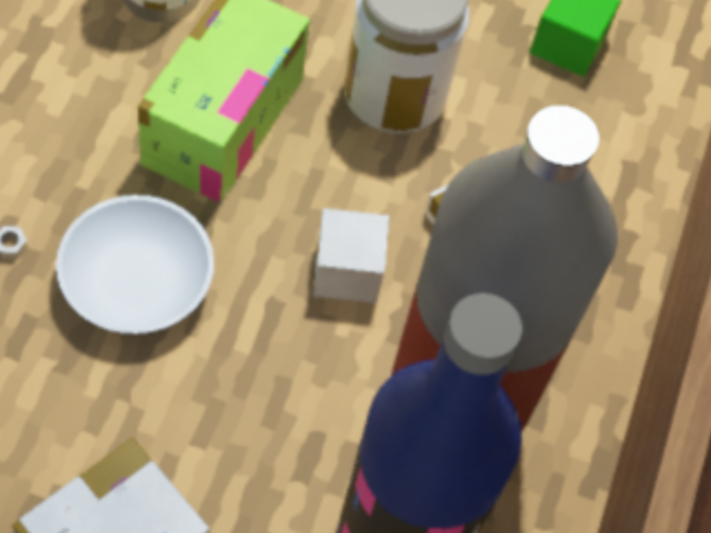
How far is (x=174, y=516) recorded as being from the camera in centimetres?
84.3

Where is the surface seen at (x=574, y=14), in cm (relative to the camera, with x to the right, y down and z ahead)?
(15.2, -17.7, 103.6)

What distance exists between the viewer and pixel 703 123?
3.460 feet

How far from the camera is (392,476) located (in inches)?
27.54

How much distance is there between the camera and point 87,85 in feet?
3.349

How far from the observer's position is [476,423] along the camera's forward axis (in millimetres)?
668

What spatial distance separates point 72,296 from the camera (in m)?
0.913

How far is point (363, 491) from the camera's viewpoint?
0.748 meters

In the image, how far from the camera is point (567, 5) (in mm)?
1039

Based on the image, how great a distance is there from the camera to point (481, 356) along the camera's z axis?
1.999ft
